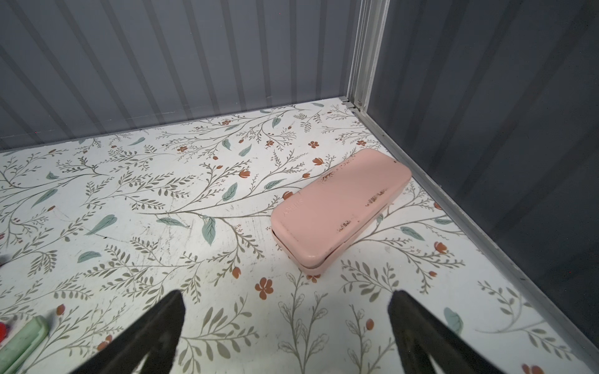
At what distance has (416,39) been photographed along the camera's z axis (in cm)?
31.5

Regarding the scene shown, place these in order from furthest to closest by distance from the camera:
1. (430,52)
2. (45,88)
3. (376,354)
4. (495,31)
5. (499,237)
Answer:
(45,88) → (430,52) → (499,237) → (495,31) → (376,354)

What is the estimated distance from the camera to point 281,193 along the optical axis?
26.6 cm

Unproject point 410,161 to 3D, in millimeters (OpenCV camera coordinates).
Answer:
(204, -34, 355)

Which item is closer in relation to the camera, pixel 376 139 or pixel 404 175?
pixel 404 175

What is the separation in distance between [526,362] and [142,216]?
36.6cm

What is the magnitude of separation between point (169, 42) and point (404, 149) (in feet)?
1.447

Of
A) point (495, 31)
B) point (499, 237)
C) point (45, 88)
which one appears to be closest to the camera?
point (495, 31)

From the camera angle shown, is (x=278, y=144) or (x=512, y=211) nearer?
(x=512, y=211)

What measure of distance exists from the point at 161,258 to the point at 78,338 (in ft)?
0.244

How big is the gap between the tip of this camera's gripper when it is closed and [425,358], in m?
0.054

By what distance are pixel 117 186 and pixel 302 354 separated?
0.299 metres

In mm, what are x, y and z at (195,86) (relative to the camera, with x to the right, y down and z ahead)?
(-181, -174, 401)

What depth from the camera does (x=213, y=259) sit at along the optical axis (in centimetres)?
20.9

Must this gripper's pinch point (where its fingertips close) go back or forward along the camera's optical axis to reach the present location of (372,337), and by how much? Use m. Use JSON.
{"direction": "forward", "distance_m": 0.066}

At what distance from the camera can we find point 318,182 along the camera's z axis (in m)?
0.232

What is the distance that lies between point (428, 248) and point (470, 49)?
8.70 inches

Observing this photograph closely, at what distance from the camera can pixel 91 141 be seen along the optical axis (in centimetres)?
36.3

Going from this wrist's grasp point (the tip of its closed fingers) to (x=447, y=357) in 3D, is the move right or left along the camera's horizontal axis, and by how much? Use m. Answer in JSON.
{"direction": "right", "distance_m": 0.048}

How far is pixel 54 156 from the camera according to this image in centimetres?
33.3

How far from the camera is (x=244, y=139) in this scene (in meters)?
0.351

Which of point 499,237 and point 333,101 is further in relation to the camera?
point 333,101

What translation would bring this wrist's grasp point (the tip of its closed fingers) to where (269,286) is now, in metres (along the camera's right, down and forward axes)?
(-0.020, 0.036, 0.094)

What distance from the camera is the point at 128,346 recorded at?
6.3cm

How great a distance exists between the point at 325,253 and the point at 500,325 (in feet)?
0.469

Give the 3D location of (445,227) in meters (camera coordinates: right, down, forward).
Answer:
(0.165, 0.044, 0.222)

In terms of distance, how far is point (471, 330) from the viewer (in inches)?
6.36
